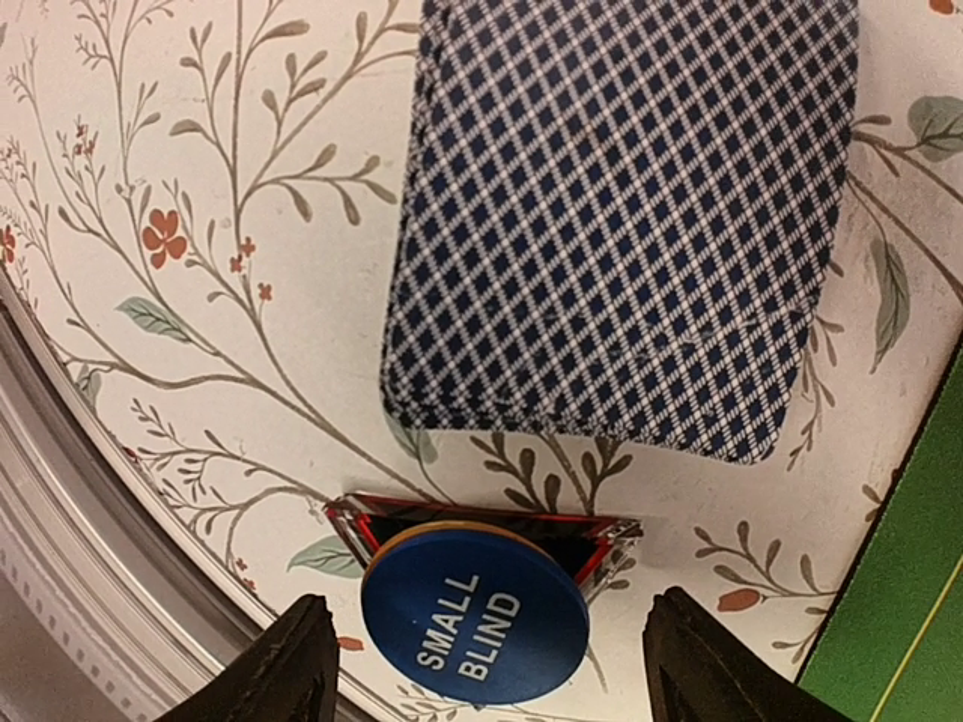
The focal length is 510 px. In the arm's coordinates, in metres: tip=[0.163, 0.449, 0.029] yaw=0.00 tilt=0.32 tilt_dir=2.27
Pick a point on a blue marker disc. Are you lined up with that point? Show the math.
Blue marker disc: at (473, 612)
Going straight down, the gripper lands at: (490, 620)
Gap right in the image: about -0.003 m
Gap up in the image: about 0.004 m
Image right, in the arm's axes = (cos(yaw), sin(yaw)) = (cos(0.00), sin(0.00)) = (1.000, 0.000)
Image up, in the arm's axes = (-sin(yaw), cos(yaw)) = (0.000, 1.000)
Move = gap right * image right + gap up * image up = -0.003 * (1.000, 0.000) + 0.004 * (0.000, 1.000) = (-0.003, 0.004) m
Target = tip + move = (0.163, 0.449) + (-0.003, 0.004) = (0.160, 0.453) m
Distance to move = sqrt((-0.003)^2 + 0.004^2) = 0.005 m
Lined up (within 0.02 m)? 0.005 < 0.02, so yes
